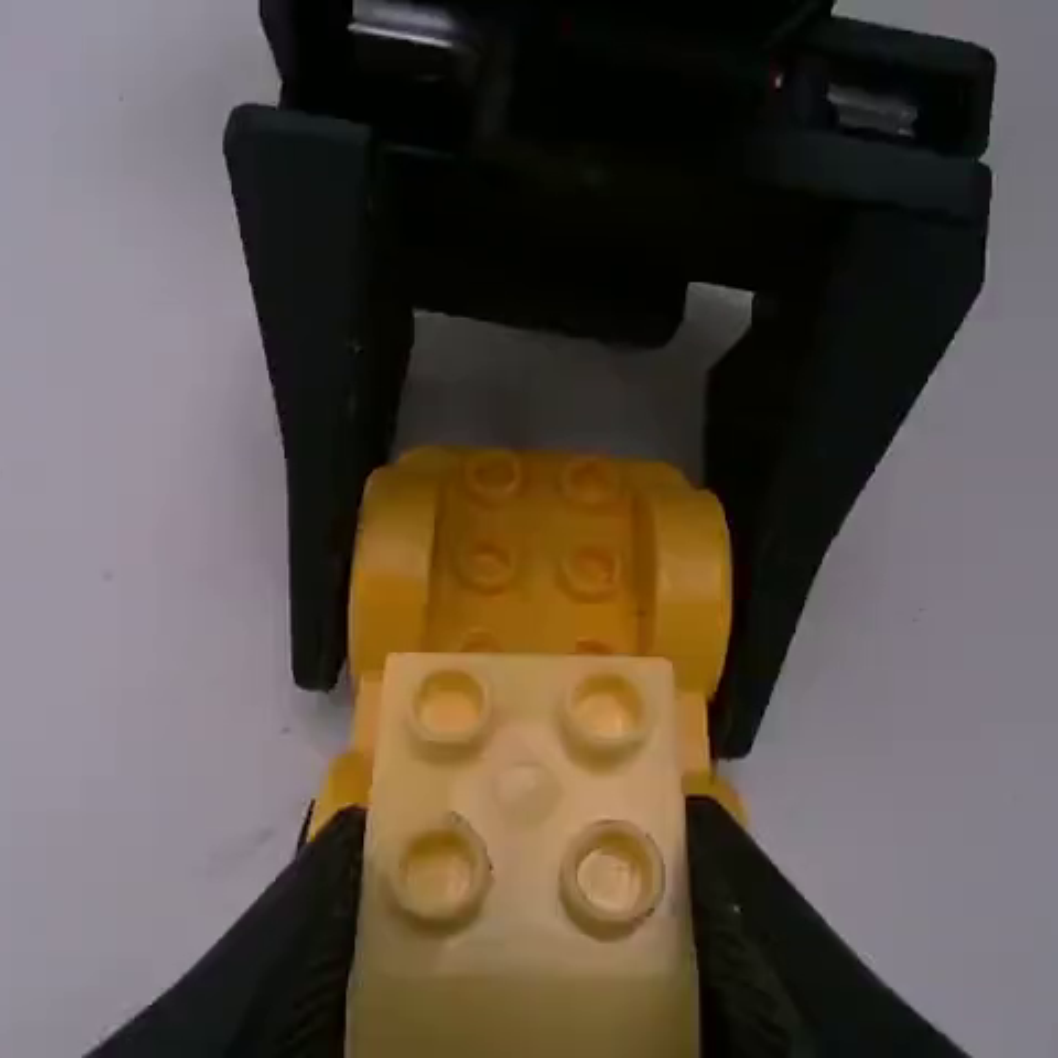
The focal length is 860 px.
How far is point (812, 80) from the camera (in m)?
0.115
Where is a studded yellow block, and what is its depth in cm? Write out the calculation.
Position in the image: (527, 904)
Edges: (364, 855), (684, 855)
Span in the image = 684 - 364 = 320 px
Real span ≈ 3.1 cm
Distance from the camera = focal length × real span / span in the image = 860 × 3.1 / 320 = 8.3 cm
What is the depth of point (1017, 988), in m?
0.129
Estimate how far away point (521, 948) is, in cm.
7.8
